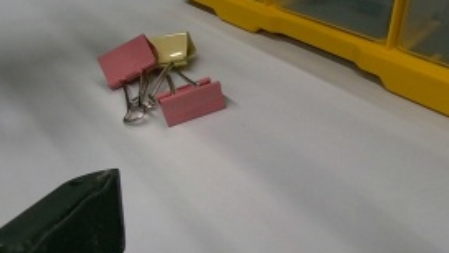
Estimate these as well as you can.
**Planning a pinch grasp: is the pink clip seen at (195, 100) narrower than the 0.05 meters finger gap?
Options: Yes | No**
Yes

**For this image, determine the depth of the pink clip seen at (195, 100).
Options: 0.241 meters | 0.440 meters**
0.241 meters

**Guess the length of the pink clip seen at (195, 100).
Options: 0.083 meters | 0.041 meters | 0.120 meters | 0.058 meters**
0.041 meters

